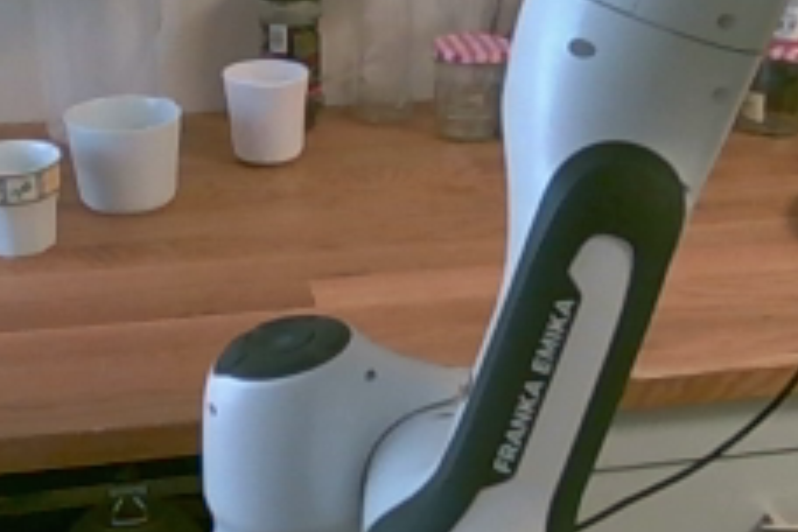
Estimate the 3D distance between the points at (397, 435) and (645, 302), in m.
0.163
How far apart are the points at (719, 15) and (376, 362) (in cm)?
23.8
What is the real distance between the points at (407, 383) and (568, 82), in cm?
18.3
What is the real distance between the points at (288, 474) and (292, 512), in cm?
2.2
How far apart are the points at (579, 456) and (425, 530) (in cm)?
7.4
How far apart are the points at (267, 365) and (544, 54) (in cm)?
20.1
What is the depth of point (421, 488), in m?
0.627
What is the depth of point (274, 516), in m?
0.696
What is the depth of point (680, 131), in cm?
59.5
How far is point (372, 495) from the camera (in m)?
0.674
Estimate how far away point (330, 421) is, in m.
0.687
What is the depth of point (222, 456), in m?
0.699
